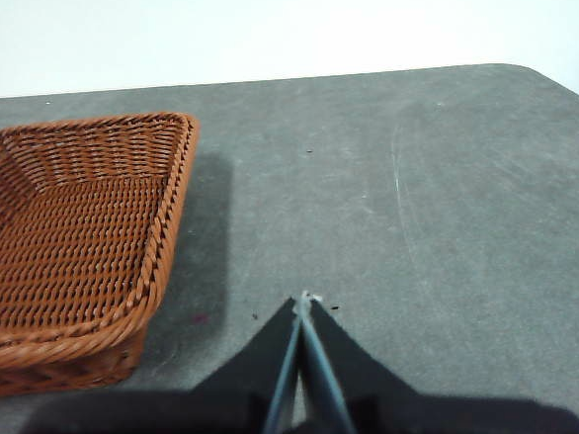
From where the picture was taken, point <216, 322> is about 11.3 inches away.
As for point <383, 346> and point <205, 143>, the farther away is point <205, 143>.
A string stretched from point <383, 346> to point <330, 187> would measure 7.5 inches.
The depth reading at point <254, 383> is 3.2 inches.
